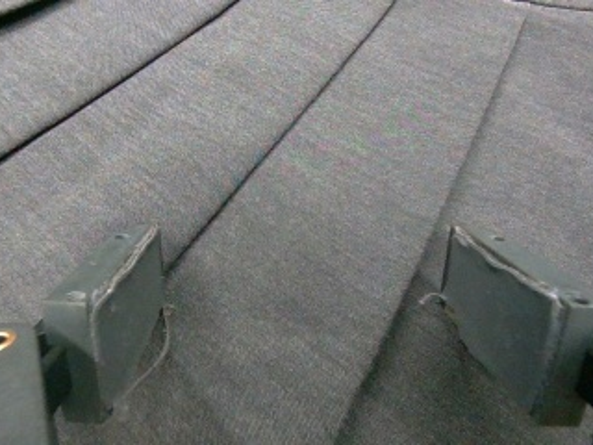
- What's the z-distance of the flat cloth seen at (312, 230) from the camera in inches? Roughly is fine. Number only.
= 5
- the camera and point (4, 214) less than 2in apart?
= no
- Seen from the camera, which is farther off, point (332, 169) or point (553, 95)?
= point (553, 95)
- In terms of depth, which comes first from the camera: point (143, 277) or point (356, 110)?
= point (143, 277)
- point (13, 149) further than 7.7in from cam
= no
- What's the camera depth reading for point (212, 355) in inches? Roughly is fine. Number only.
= 4
